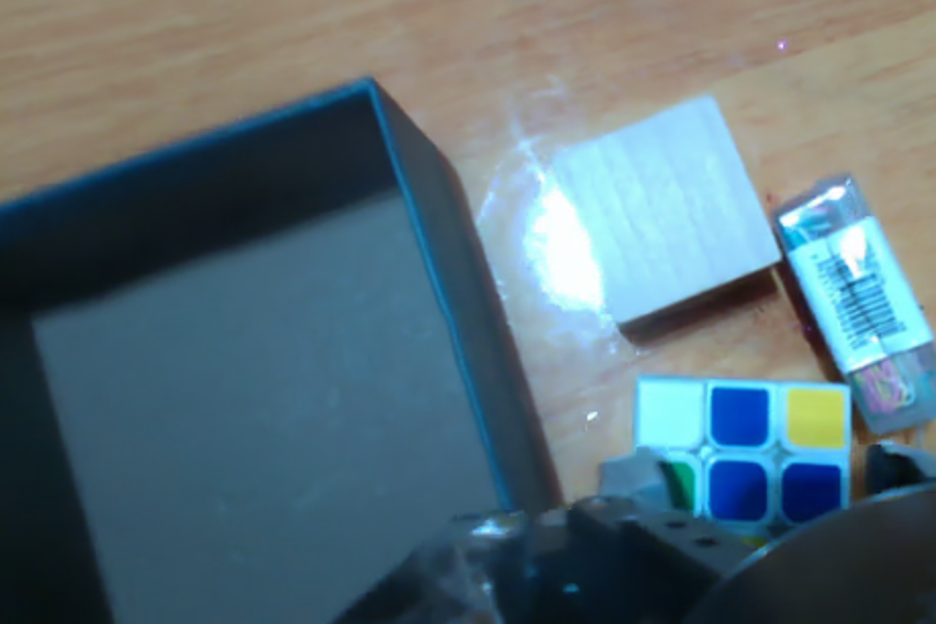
If you slide a card upward over the picture from the bottom, which of the small barcode tag at x=865, y=308 or the block at x=653, y=182 disappears sooner?
A: the small barcode tag
B: the block
=> A
Right or left: which direction should I push the block at x=653, y=182 to widen its gap from the photo's centre line?
A: right
B: left
=> A
If the small barcode tag at x=865, y=308 swapped spots with whatever lies at the centre of the frame, would the small barcode tag at x=865, y=308 head right or left?
A: right
B: left
=> B
If the two vertical halves of the frame changed places, would the small barcode tag at x=865, y=308 be found to the right of the centre line?
A: yes
B: no
=> B
